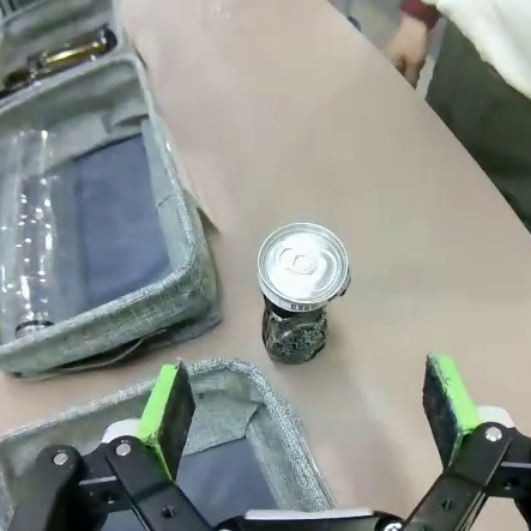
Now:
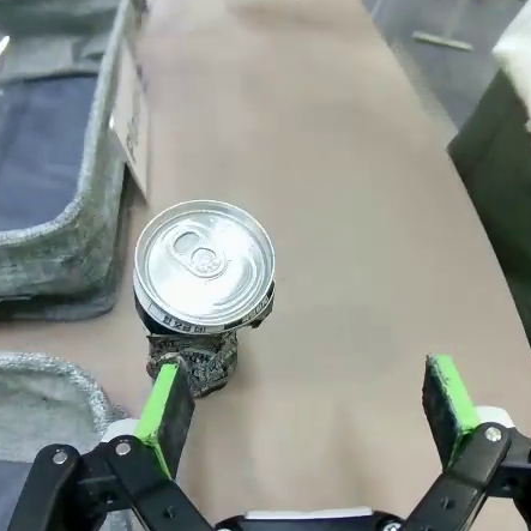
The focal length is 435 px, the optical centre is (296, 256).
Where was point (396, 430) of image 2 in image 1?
[456, 342]
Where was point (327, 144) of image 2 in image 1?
[338, 137]
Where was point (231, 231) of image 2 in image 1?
[313, 240]
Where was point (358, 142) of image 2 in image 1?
[362, 127]
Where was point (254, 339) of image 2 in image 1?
[337, 306]
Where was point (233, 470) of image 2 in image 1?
[349, 404]
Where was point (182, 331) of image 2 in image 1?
[303, 310]
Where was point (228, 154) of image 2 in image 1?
[264, 170]
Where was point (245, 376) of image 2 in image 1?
[336, 335]
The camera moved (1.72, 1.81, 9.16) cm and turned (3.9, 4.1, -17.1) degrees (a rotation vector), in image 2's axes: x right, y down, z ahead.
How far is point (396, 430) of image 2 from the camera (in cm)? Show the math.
In image 1: (456, 342)
Lens distortion: too large to triangulate
Depth ~ 26.8 cm
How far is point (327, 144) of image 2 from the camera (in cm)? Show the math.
In image 1: (338, 137)
Lens distortion: small
Without the rotation = (338, 137) rotated by (-3.9, -4.1, 17.1) degrees = (335, 181)
Parallax in y = 181 - 144 = 37 px
Pixels from centre = 181 - 256 = -75 px
Depth = (focal length * move down - pixels from centre * move ahead) / parallax = (435 * 1.81 - (-75) * 9.16) / 37 = (787.35 - (-687)) / 37 = 1474.35 / 37 = 39.8 cm
